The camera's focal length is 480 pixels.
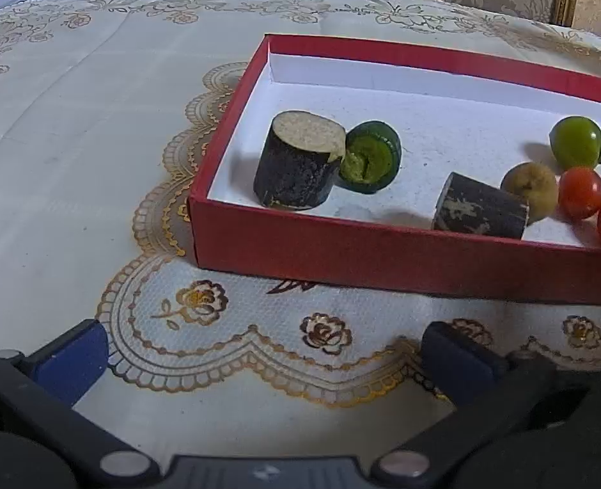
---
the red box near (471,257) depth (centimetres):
15.7
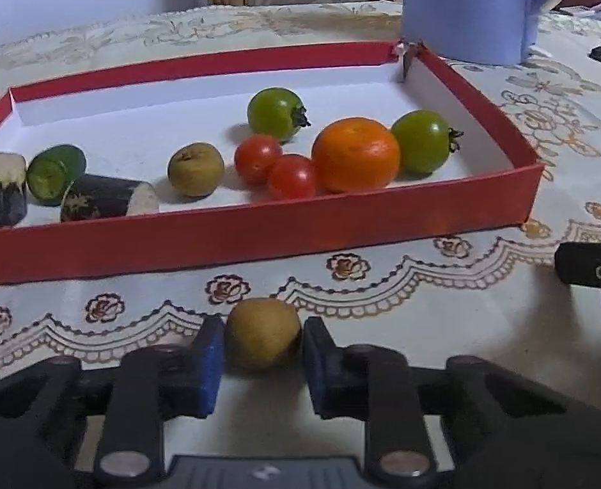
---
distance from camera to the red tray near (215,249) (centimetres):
19.7
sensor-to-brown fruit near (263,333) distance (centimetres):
14.7
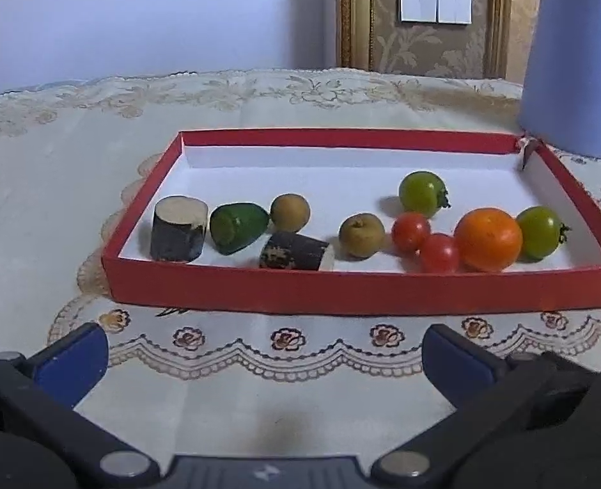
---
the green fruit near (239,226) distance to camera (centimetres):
29.9
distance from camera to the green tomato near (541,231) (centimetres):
28.4
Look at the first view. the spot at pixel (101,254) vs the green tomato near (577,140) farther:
green tomato near (577,140)
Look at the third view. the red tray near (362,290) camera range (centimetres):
24.6
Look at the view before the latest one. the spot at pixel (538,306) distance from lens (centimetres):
18.6
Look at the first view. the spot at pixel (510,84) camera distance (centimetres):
29.5
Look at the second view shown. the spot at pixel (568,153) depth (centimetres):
28.8
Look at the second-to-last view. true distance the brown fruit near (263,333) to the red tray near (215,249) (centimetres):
6.1
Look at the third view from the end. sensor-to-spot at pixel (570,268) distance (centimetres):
15.6
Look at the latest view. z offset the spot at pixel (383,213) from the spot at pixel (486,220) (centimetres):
6.5
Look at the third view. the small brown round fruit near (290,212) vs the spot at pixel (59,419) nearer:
spot at pixel (59,419)
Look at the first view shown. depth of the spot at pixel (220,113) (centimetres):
27.9
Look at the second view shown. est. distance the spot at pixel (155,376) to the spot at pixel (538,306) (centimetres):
16.2
